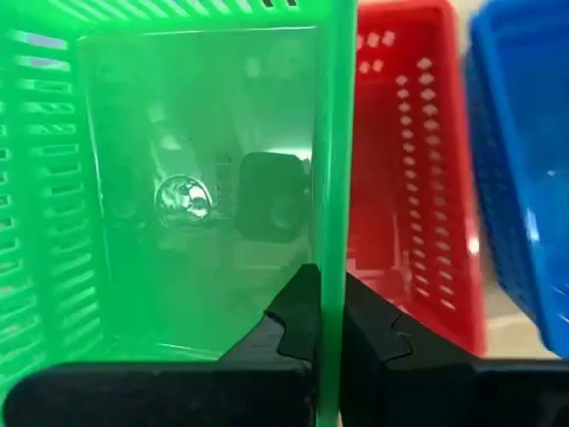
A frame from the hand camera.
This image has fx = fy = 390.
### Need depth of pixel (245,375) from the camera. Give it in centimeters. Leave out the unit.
3

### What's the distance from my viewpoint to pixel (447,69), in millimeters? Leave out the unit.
159

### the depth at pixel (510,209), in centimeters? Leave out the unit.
17

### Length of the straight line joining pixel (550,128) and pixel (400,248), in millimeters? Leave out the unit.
107

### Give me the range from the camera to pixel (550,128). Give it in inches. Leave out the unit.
8

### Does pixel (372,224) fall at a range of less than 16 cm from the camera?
no

